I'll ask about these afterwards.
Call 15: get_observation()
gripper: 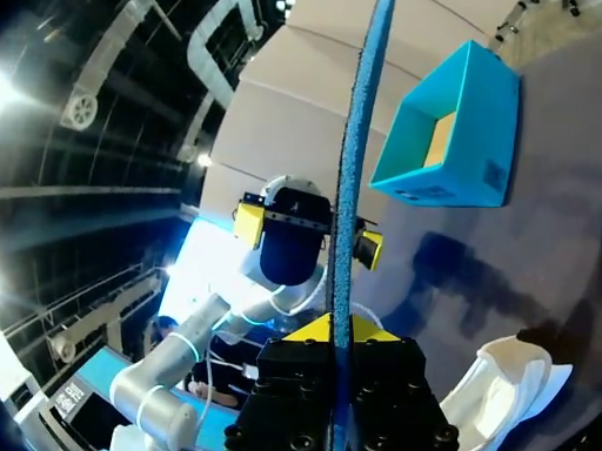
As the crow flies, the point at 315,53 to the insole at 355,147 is 2.15 metres.
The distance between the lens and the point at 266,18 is 4.30 metres.
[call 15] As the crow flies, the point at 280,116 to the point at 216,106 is 4.72 metres.
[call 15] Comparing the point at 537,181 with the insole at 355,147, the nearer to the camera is the insole at 355,147.
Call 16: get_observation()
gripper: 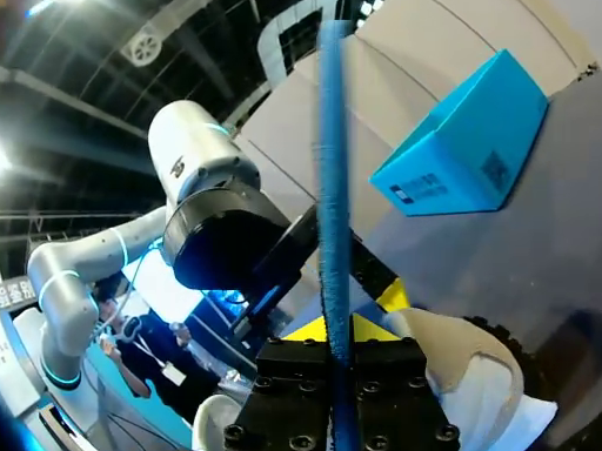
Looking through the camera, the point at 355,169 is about 1.75 metres away.
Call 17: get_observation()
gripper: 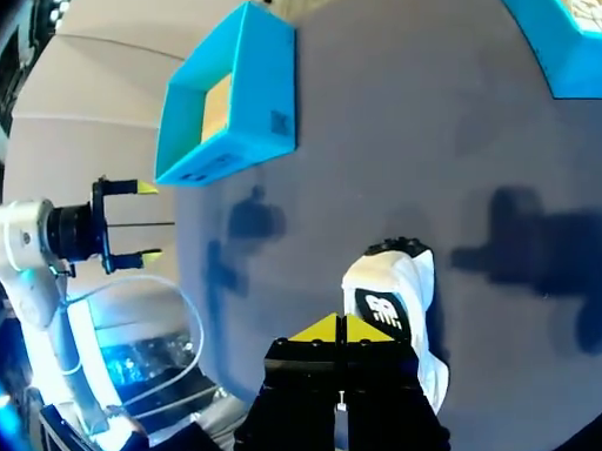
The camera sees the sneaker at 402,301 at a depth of 0.22 metres.
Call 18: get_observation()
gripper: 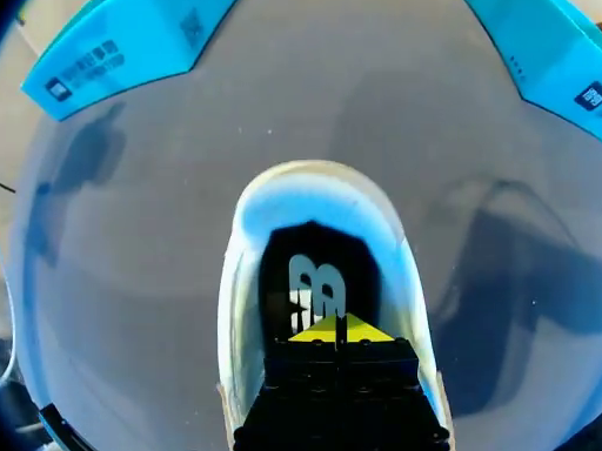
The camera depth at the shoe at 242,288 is 0.10 metres.
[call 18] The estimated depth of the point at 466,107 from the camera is 0.19 metres.
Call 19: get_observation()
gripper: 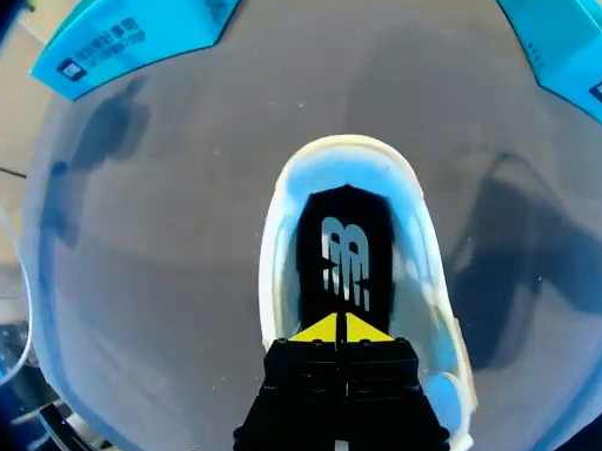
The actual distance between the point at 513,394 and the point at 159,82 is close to 0.55 metres.
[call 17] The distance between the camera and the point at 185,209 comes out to 0.73 metres.
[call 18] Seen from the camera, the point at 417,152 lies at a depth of 0.18 metres.
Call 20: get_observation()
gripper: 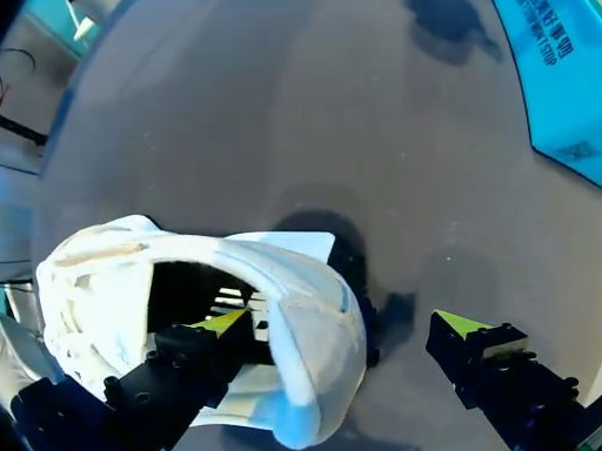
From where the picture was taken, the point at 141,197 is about 0.18 metres away.
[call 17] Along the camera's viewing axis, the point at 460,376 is 0.24 metres out.
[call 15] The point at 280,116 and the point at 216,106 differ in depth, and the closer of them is the point at 280,116.
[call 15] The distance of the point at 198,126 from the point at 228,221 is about 4.38 metres.
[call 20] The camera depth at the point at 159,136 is 0.18 metres.
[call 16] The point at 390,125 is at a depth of 1.66 metres.
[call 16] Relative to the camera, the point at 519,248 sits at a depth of 0.18 metres.
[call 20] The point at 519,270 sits 0.15 metres from the camera.
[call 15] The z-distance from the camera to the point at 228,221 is 2.05 metres.
